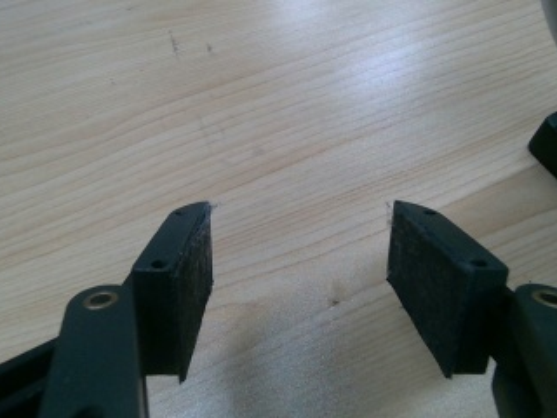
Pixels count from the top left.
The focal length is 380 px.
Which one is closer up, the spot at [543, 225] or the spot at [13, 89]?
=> The spot at [543, 225] is nearer the lens.
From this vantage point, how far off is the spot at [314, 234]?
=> It's about 15.0 cm away.
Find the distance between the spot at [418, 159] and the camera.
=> Looks like 16.8 cm.
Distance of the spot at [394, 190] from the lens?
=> The spot at [394, 190] sits about 15.9 cm away.
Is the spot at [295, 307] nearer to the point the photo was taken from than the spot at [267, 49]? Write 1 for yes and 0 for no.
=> 1
